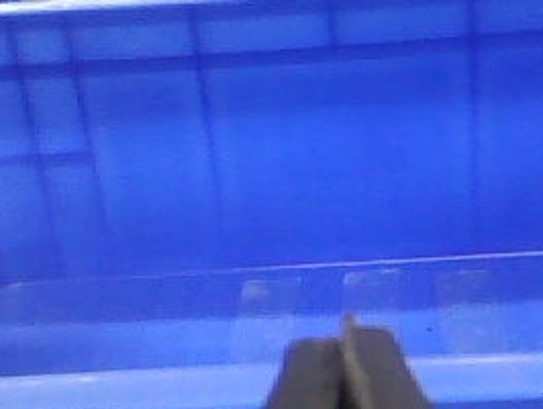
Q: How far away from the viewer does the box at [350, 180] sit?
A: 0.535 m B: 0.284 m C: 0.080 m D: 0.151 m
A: A
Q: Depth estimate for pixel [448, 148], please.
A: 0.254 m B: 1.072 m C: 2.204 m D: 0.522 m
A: D
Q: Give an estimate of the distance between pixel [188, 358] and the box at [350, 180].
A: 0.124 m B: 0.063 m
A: A
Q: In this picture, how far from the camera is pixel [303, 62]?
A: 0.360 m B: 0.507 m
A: B
